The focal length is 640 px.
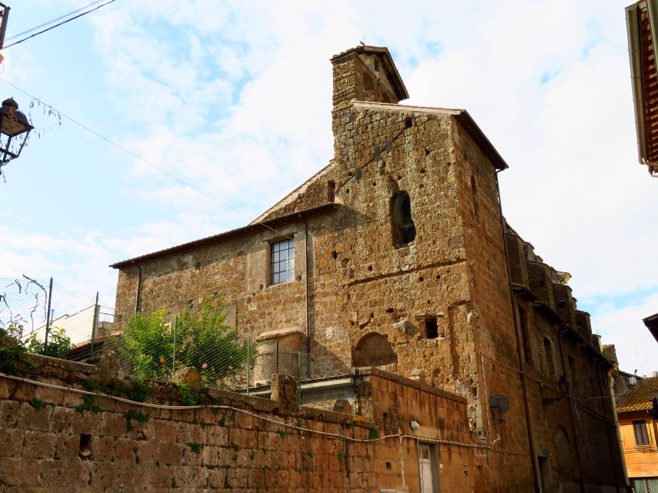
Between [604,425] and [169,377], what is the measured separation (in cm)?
2153

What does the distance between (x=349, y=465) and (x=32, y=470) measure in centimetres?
560

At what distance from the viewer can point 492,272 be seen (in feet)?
57.9

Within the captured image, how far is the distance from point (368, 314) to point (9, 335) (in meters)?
11.5

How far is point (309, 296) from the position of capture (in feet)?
59.2

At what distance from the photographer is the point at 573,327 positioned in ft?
83.7

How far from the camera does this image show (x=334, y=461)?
10167 millimetres

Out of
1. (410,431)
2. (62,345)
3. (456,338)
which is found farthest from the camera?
(456,338)

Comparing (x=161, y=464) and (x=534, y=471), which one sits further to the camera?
(x=534, y=471)

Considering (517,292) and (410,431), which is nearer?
(410,431)

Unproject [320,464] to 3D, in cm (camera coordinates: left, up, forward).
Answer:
(14, -336, 989)

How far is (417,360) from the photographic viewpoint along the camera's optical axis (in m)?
15.9

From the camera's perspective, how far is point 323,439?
1007 cm

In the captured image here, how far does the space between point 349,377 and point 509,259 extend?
10726 mm

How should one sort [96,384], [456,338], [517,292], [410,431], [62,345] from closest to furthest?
1. [96,384]
2. [62,345]
3. [410,431]
4. [456,338]
5. [517,292]

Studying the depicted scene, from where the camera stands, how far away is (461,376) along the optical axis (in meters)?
15.2

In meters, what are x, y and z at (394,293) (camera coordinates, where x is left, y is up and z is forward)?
(-1.72, -1.23, 16.81)

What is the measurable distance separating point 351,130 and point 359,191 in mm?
2247

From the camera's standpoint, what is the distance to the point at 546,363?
20.9 metres

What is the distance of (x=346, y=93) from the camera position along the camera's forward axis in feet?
66.0

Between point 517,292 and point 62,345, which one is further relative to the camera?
point 517,292

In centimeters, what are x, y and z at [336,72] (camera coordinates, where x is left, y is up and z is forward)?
(-24, 555, 2048)

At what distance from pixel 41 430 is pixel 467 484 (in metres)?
9.71
